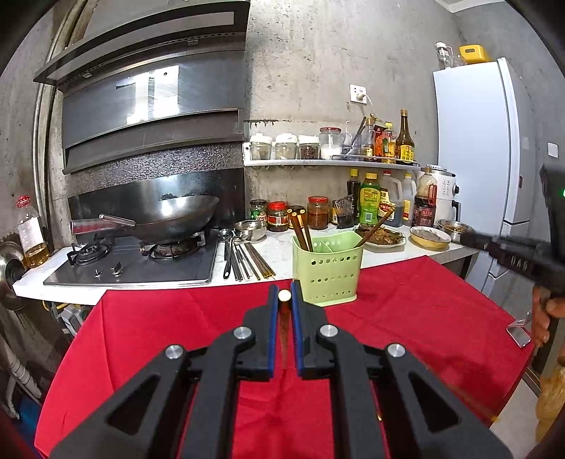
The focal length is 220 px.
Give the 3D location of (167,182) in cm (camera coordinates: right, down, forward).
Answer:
(-47.4, -23.0, 79.3)

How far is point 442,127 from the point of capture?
34.16 inches

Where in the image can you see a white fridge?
(477, 148)

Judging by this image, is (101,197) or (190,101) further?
(101,197)

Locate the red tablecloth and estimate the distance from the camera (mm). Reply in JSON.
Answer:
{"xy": [159, 328], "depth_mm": 354}

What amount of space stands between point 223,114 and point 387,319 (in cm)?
84.5

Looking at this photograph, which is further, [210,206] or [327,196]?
[327,196]

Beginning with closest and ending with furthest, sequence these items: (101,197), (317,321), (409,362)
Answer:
(409,362) → (317,321) → (101,197)

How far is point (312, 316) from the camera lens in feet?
0.31

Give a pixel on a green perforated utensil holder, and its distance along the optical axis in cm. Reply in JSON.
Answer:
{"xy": [327, 272], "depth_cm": 41.0}

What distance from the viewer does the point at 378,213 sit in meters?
0.97

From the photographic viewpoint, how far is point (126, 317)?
1.202ft

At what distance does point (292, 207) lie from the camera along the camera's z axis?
0.91m

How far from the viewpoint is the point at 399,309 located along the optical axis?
40.2 cm

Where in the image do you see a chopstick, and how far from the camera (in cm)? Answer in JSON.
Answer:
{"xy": [283, 296], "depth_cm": 11.2}

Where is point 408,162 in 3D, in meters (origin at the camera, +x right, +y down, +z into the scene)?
(0.579, -0.343, 0.834)

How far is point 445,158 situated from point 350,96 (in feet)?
2.15

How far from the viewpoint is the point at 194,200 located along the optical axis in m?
0.79

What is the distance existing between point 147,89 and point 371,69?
1.01 metres

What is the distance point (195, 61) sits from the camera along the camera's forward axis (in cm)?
58.3

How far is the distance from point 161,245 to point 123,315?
33.1 cm

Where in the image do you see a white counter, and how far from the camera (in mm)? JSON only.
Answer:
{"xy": [283, 258], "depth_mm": 664}
